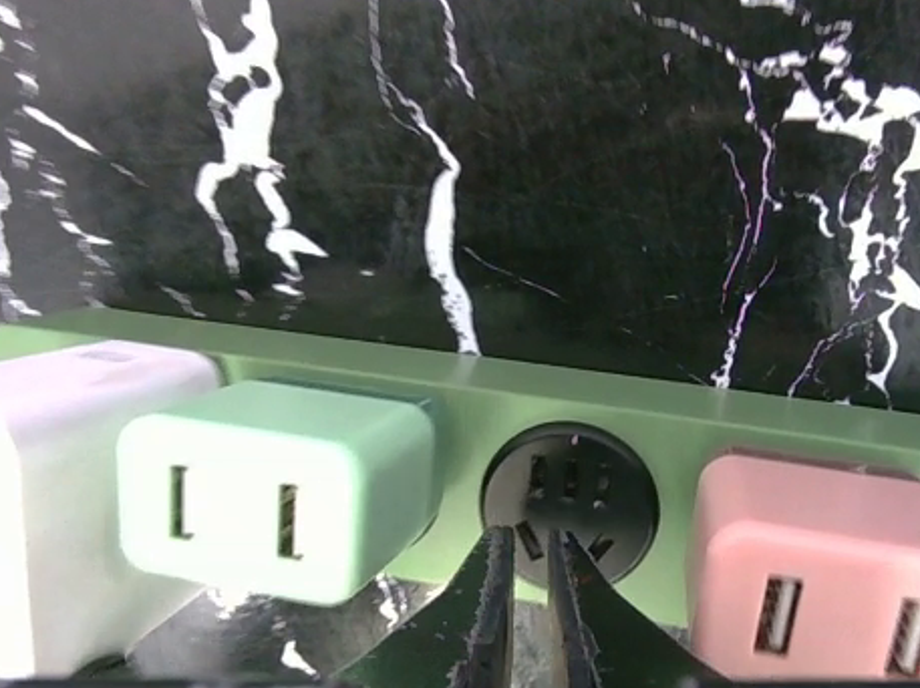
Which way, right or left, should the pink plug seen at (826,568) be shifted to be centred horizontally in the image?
left
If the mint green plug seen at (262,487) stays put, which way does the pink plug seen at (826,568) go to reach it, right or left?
left
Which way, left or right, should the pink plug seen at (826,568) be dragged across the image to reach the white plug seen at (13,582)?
left
